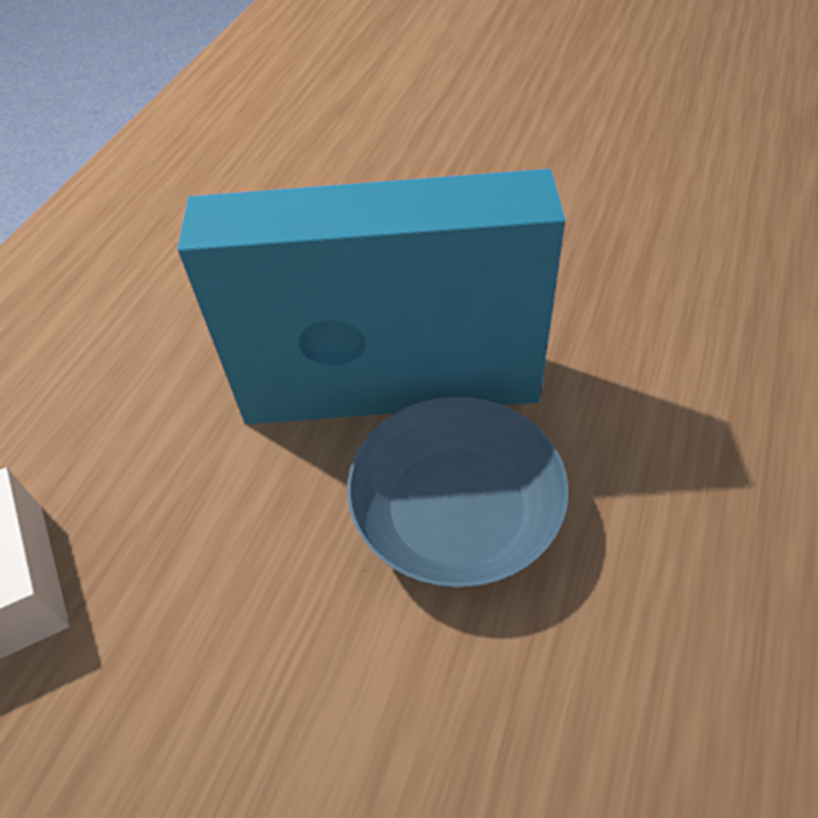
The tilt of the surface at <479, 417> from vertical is 38 degrees.
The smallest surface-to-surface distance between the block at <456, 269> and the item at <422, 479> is 1 cm.
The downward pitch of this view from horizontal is 52 degrees.
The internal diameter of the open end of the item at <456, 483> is 10 cm.
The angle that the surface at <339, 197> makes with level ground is 0 degrees.
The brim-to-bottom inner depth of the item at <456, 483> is 2 cm.
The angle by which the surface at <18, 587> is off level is 0 degrees.
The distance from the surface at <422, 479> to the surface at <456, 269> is 11 cm.
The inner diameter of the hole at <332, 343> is 3 cm.
